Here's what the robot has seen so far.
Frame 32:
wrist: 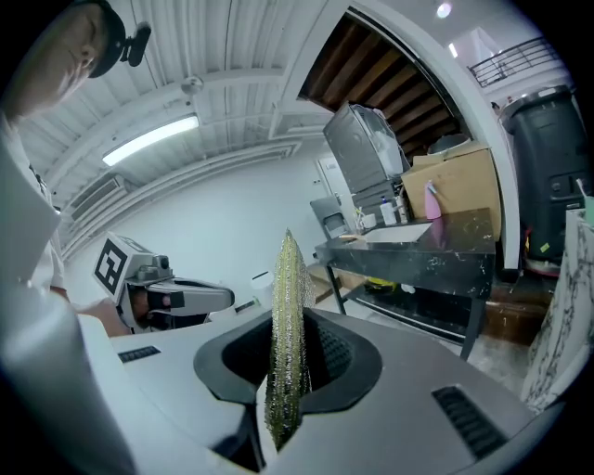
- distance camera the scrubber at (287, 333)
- 0.07 m
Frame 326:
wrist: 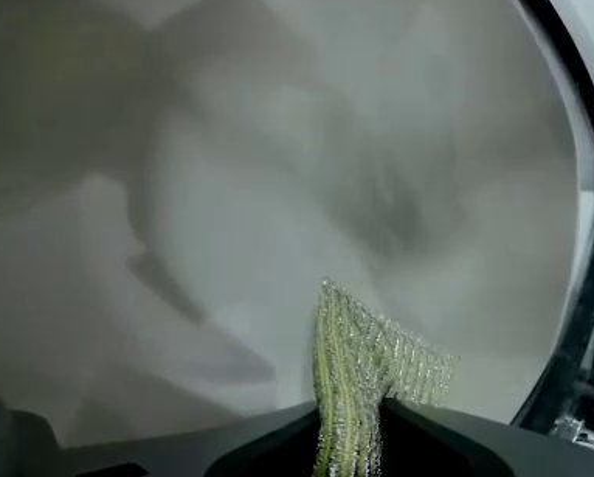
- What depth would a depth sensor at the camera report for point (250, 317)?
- 0.12 m
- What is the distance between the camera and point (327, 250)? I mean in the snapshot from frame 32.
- 0.95 m
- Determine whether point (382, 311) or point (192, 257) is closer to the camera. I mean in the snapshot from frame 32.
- Point (382, 311)
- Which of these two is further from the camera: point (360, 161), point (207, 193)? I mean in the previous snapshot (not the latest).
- Point (207, 193)
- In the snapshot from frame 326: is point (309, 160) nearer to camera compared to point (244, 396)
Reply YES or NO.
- NO
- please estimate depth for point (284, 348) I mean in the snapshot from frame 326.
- 0.12 m
